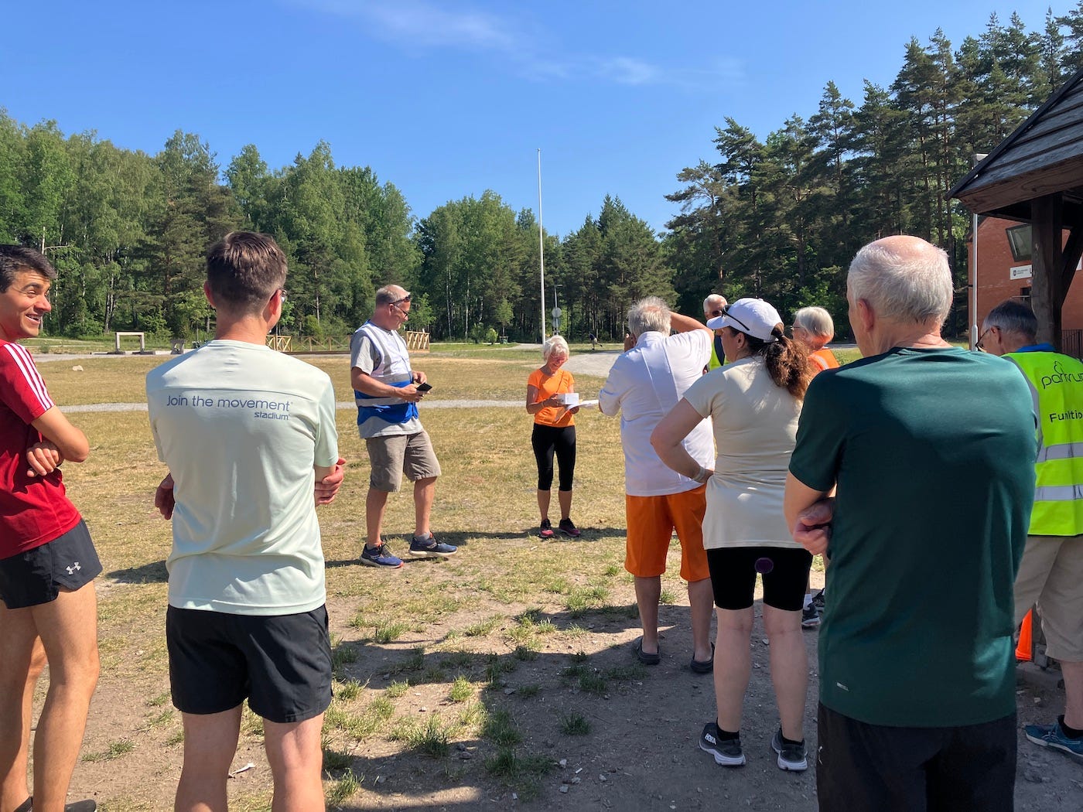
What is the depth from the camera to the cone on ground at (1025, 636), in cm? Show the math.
Edge pixels: (1030, 610), (1030, 662)
Physical span across the line of sight ≈ 28.1 cm
Span in the image = 662 − 610 = 52 px
Focal length ≈ 710 px
Depth = focal length × physical span ÷ span in the image = 710 × 28.1 ÷ 52 = 383.7 cm
